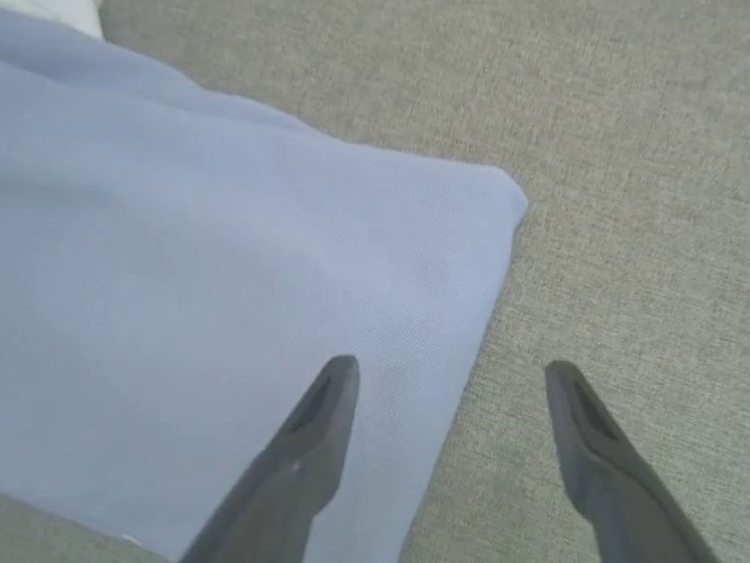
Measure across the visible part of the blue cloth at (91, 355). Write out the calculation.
Real size ≈ 15.4 cm
Edge pixels: (41, 507), (184, 76)
Size in pixels = √((184 − 41)² + (507 − 76)²) = 454 px
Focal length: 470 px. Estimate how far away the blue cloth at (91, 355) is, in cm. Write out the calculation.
Distance from the camera = focal length × real size ÷ size in pixels = 470 × 15.4 ÷ 454 = 15.9 cm
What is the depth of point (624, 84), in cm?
16.6
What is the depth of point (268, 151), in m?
0.159
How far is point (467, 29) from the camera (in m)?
0.172
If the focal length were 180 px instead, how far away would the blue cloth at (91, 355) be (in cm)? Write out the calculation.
Distance from the camera = focal length × real size ÷ size in pixels = 180 × 15.4 ÷ 454 = 6.1 cm
